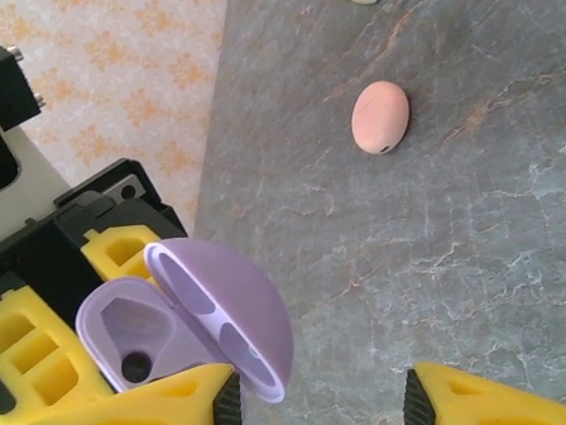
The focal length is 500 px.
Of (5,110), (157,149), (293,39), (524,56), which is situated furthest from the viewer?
(157,149)

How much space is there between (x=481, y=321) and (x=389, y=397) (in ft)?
0.303

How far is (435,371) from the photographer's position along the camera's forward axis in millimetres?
83

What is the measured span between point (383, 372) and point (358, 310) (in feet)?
0.160

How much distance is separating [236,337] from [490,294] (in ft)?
0.563

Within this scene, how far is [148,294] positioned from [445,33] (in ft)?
0.845

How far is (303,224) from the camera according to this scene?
1.452 ft

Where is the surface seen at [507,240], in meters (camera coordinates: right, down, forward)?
(0.113, 0.014, 0.242)

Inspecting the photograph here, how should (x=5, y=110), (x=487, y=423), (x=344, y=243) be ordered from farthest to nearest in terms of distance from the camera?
(x=344, y=243), (x=5, y=110), (x=487, y=423)

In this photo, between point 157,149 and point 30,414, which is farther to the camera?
point 157,149

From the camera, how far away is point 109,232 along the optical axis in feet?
0.538

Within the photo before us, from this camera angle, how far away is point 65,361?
0.137m

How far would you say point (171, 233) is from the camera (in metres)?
0.163

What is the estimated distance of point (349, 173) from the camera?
38.3 cm

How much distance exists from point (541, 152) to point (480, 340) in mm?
101

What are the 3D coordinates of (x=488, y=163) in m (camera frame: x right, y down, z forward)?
(0.111, -0.026, 0.258)

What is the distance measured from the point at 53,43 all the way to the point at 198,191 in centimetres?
29.8

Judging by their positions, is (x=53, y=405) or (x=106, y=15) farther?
(x=106, y=15)

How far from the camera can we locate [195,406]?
74 mm

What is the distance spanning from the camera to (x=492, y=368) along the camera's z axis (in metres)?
0.242

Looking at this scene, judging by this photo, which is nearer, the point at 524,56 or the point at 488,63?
the point at 524,56

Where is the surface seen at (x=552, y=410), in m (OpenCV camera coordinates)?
(0.039, 0.028, 0.068)

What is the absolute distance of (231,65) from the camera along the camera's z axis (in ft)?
2.273
